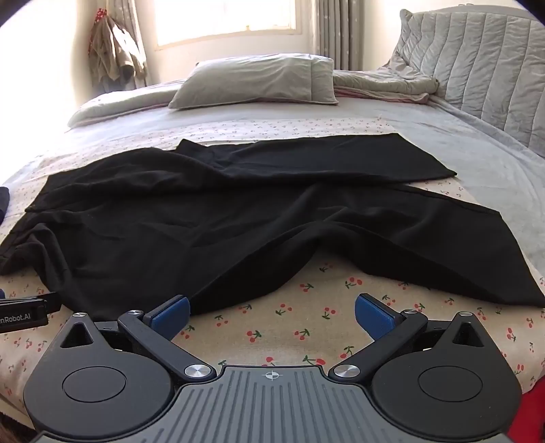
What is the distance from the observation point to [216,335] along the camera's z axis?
0.638 ft

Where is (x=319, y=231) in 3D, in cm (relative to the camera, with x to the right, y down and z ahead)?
(3.8, -0.4, 21.6)

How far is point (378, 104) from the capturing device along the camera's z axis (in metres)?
0.883

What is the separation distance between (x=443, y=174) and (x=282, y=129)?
39.7 cm

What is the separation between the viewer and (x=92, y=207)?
33.5 centimetres

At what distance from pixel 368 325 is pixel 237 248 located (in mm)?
183

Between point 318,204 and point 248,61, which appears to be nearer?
point 318,204

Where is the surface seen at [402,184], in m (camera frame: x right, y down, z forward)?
(0.201, -0.080, 0.359)

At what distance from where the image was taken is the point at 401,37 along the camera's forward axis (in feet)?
3.760

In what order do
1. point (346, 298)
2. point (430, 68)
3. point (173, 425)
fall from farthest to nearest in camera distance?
point (430, 68) > point (346, 298) > point (173, 425)

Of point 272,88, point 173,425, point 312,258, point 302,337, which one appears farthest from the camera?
point 272,88

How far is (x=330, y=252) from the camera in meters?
0.259

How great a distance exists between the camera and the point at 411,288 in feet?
0.714

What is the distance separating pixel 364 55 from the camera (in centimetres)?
193.0

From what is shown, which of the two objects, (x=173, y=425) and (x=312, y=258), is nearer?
(x=173, y=425)

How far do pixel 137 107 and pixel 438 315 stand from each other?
4.499 feet

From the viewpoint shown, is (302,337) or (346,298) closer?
(302,337)

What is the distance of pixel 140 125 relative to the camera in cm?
77.2

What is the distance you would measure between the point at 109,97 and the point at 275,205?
151.1 cm

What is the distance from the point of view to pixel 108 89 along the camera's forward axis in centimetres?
169.8

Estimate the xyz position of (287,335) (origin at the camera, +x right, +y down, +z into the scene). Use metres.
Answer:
(0.010, 0.080, 0.194)

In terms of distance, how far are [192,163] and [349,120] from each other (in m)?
0.507

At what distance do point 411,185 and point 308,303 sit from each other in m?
0.292
